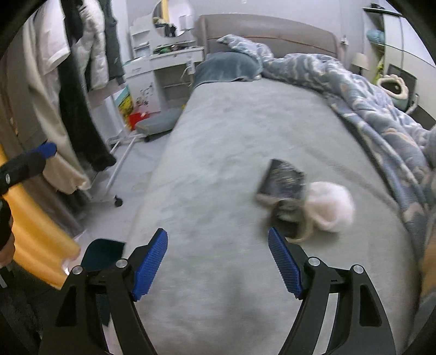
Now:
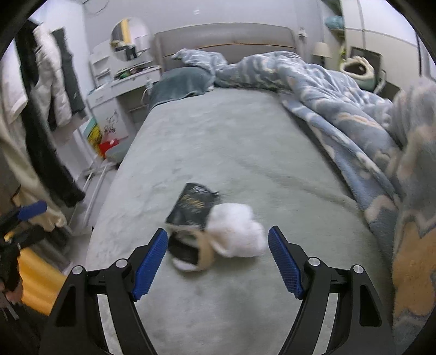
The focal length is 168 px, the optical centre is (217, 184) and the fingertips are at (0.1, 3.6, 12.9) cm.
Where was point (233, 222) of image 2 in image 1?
[339, 197]
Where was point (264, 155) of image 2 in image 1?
[327, 149]
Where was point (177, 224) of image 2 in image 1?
[273, 195]
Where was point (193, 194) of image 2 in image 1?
[282, 169]
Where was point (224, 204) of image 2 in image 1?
[322, 182]
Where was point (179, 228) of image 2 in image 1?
[273, 200]
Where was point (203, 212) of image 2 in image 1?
[294, 188]
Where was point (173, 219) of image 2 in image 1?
[268, 191]
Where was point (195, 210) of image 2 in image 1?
[286, 185]
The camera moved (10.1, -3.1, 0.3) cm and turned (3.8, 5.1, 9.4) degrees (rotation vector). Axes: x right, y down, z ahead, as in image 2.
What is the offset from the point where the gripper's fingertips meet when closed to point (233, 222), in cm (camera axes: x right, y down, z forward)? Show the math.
Same point in image 1: (339, 197)
Lens distortion: too large to triangulate
Depth ≈ 15.0 cm
Right of the camera = (x - centre x) · depth / focal length = (233 - 217) · 15.0 / 168 = 1.4 cm
Down from the camera = (y - centre y) · depth / focal length = (222 - 184) · 15.0 / 168 = 3.4 cm
Offset = (right, down, depth) - fingertips = (1.4, 3.4, 15.0) - (0.1, 3.6, 12.9) = (1.3, -0.2, 2.1) cm
Would closing now pinch that exact spot? no
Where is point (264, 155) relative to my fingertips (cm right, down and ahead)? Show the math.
Same point in image 1: (327, 149)
Lens distortion: too large to triangulate
Depth ≈ 31.4 cm
Right of the camera ≈ 9.0 cm
Down from the camera ≈ -5.6 cm
Offset = (right, down, depth) - fingertips = (9.0, -5.6, 31.4) - (0.1, 3.6, 12.9) = (8.9, -9.2, 18.5) cm
Would closing now pinch that exact spot? no
